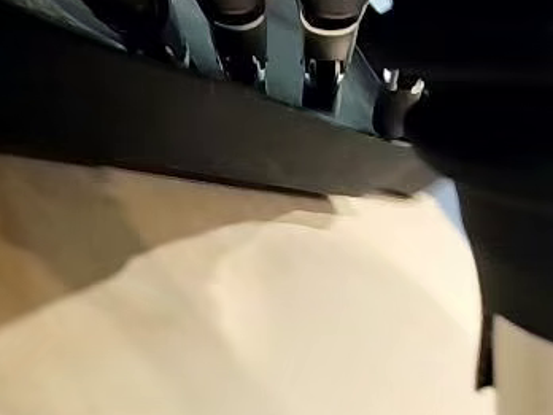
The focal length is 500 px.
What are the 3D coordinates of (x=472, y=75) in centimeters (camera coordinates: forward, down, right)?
(6.0, -1.6, 2.3)

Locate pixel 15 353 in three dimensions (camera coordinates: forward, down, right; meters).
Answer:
(0.118, 0.035, -0.063)

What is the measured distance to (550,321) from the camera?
2.76 inches

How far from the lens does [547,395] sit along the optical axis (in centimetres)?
7.6

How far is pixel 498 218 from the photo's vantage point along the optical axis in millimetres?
68

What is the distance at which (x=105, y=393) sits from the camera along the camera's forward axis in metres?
0.127

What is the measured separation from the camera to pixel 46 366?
0.121m

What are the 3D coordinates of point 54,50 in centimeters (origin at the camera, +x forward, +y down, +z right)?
(10.8, -3.3, -4.7)

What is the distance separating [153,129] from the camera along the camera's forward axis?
139 millimetres

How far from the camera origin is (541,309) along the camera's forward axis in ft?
0.231

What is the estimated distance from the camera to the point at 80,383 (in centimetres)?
12.4

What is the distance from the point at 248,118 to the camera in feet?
0.481

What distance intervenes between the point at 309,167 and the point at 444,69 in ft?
0.389
